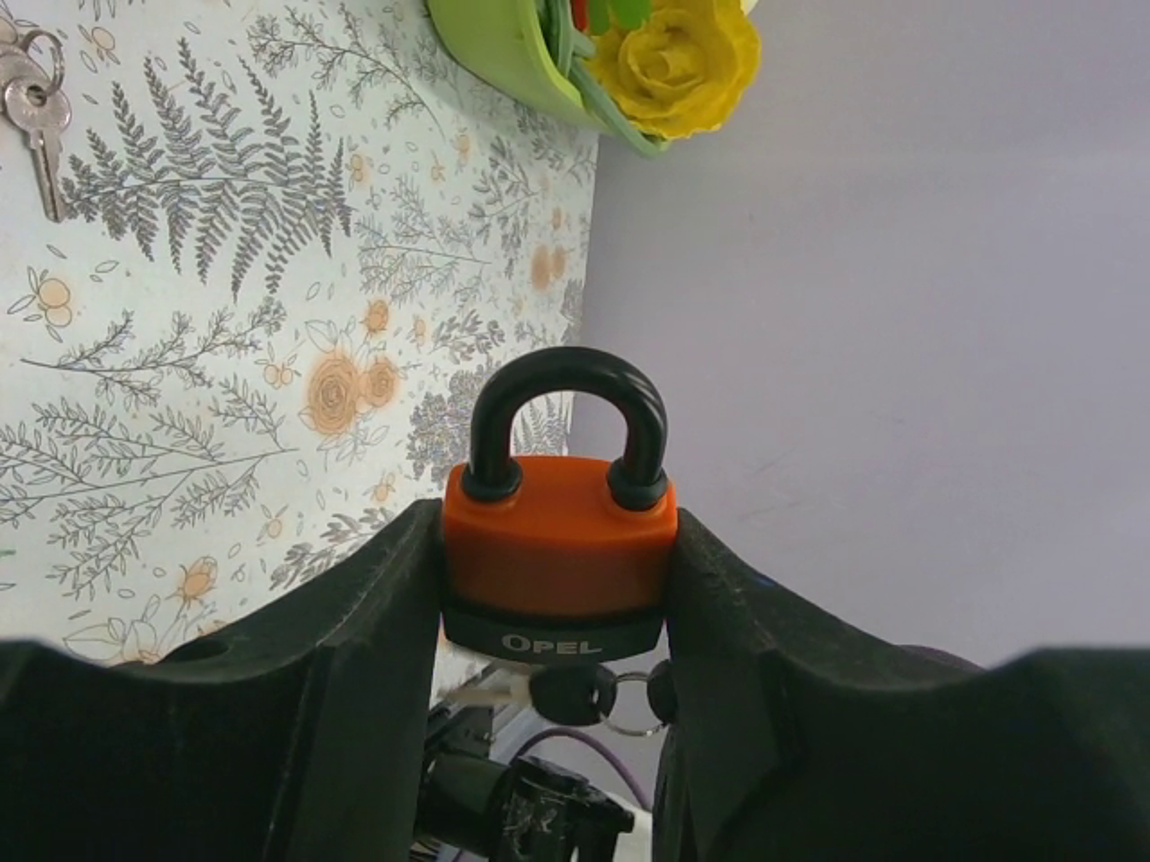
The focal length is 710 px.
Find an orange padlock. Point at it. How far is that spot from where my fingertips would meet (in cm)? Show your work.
Where the fingertips would meet: pixel (554, 522), depth ≈ 14.9 cm
Orange padlock: pixel (561, 539), depth ≈ 12.3 cm
Ahead = object depth - fingertip depth = 12.3 - 14.9 = -2.6 cm
Right of the fingertips ≈ 0.1 cm
Down from the fingertips ≈ 0.0 cm
Distance = √(ahead² + right² + down²) = √((-2.6)² + 0.1² + 0.0²) = 2.6 cm
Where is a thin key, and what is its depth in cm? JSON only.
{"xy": [38, 112], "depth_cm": 22.4}
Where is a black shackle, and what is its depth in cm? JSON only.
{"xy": [557, 369], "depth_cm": 10.8}
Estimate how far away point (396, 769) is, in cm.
9.9
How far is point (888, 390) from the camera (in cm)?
65.2
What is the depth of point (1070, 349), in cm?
59.9
